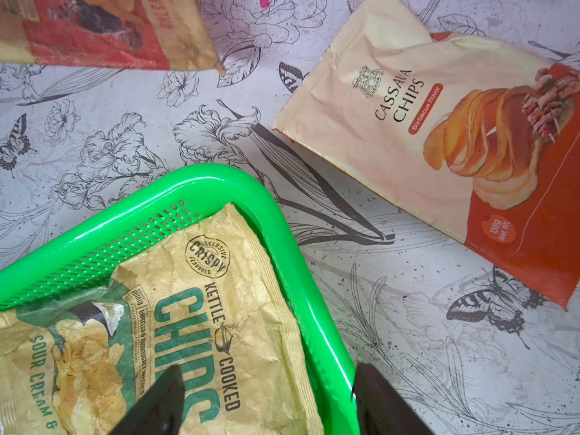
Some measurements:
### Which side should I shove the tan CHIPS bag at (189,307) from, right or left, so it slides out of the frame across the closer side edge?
Right

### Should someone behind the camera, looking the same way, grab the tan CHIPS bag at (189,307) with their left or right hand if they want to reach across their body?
Right

